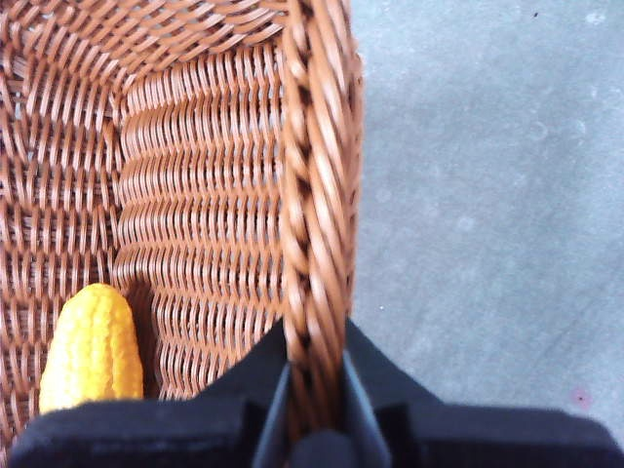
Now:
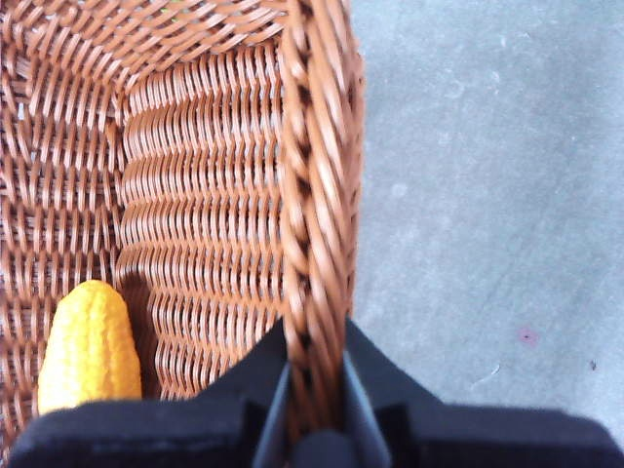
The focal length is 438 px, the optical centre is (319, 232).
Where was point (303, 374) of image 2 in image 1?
on the gripper
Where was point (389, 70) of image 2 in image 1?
[471, 99]
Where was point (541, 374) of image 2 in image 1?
hidden
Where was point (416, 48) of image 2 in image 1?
[502, 82]
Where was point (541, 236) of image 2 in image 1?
[609, 298]
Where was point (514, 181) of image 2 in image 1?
[588, 237]
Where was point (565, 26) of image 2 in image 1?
out of view
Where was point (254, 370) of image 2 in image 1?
on the gripper
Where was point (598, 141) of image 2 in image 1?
out of view
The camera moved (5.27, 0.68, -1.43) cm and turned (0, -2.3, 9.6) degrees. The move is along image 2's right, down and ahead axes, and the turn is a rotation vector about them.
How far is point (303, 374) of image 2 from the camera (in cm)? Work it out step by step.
In image 1: it moves with the camera, so can't triangulate
Depth ≈ 9.9 cm
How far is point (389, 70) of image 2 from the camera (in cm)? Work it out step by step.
In image 1: (471, 99)
Lens distortion: small
Without the rotation = (471, 99) rotated by (0, 2.3, -9.6) degrees = (466, 72)
Parallax in x = 466 - 389 = 77 px
Pixels from centre = 466 - 319 = 147 px
Depth = (focal length × move right - pixels from centre × move ahead) / parallax = (438 × 5.27 - 147 × (-1.43)) / 77 = (2308.26 - (-210.21)) / 77 = 2518.47 / 77 = 32.7 cm
